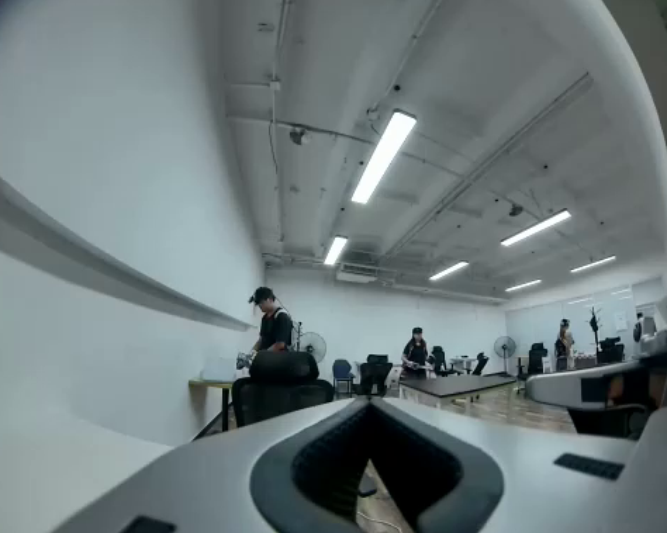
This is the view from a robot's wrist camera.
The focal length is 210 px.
Question: Taking depth into account, what's the distance between the chair at x=283, y=386 and the spot at x=363, y=391, in cm?
Answer: 241 cm

Question: Is the spot at x=390, y=142 in front of the spot at x=394, y=317, as seen from the camera?
Answer: yep

Question: Report the depth value at the spot at x=363, y=391. Use cm.
Answer: 287 cm

Question: How far is the chair at x=283, y=386 from me, looking through this camera, in cm?
Answer: 98 cm

